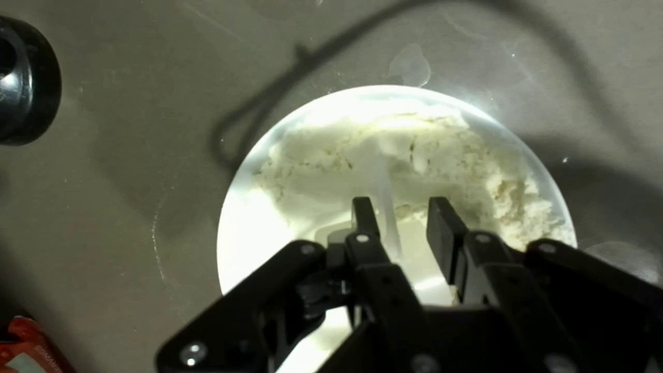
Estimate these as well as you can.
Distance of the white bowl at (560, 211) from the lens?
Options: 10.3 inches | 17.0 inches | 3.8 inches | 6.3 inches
6.3 inches
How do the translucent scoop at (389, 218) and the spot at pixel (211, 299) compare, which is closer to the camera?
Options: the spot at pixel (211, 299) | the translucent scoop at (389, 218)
the translucent scoop at (389, 218)
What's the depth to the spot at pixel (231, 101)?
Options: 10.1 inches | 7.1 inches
10.1 inches
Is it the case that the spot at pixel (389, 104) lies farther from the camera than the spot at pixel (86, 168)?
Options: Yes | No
No
